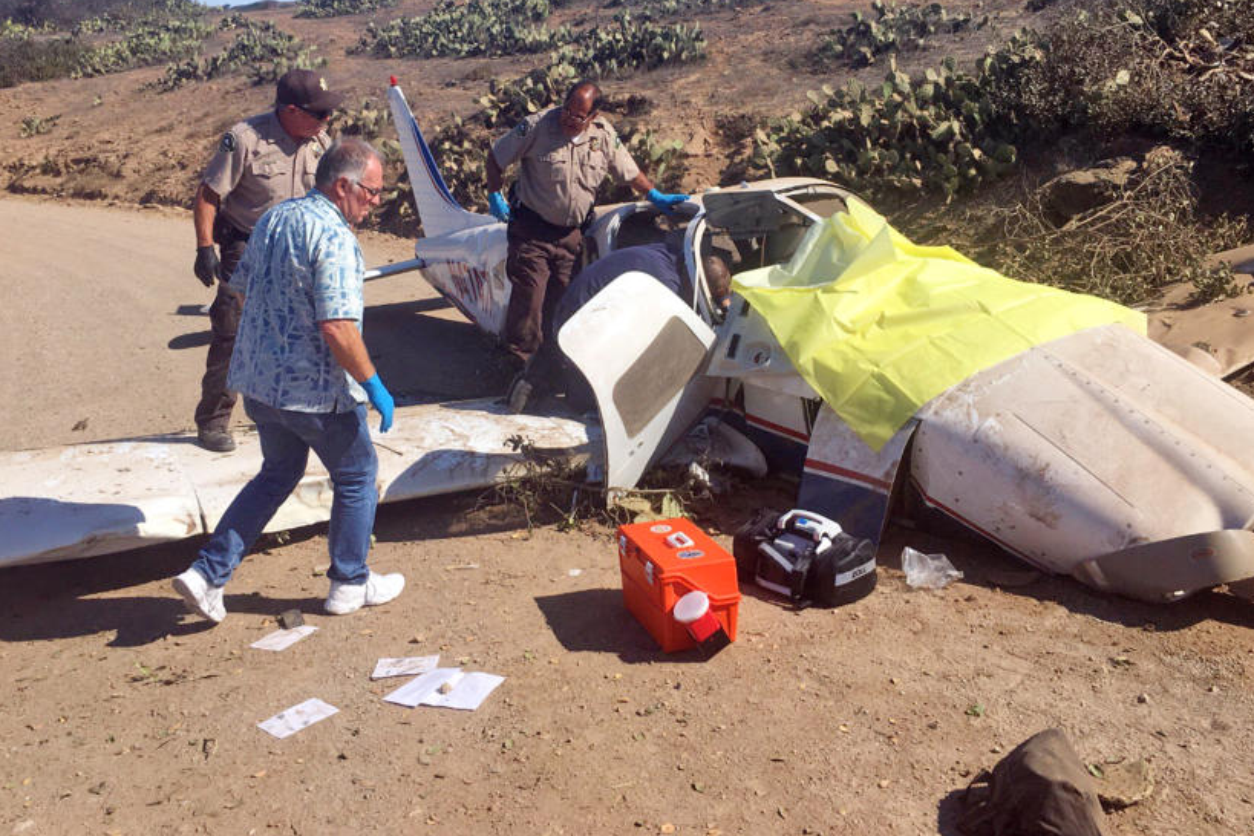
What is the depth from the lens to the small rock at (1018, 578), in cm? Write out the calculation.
Edge pixels: (984, 579), (1045, 577)
Real size across the line of sight: about 25.1 cm
Size in the image = sqrt((1045 - 984)^2 + (579 - 577)^2) = 61 px
Focal length: about 1050 px
Distance from the camera = focal length * real size / size in the image = 1050 * 25.1 / 61 = 432.0 cm
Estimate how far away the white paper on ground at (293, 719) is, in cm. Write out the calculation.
Edge pixels: (267, 734), (329, 704)
Real size across the line of sight: about 23.6 cm
Size in the image = sqrt((329 - 267)^2 + (734 - 704)^2) = 69 px
Distance from the camera = focal length * real size / size in the image = 1050 * 23.6 / 69 = 359.1 cm
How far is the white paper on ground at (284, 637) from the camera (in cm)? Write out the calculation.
Edge pixels: (250, 646), (317, 627)
Real size across the line of sight: about 27.6 cm
Size in the image = sqrt((317 - 250)^2 + (646 - 627)^2) = 70 px
Distance from the camera = focal length * real size / size in the image = 1050 * 27.6 / 70 = 414.0 cm
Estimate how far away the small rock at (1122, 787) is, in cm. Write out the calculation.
Edge pixels: (1095, 784), (1155, 784)
Real size across the line of sight: about 17.1 cm
Size in the image = 1155 - 1095 = 60 px
Distance from the camera = focal length * real size / size in the image = 1050 * 17.1 / 60 = 299.2 cm
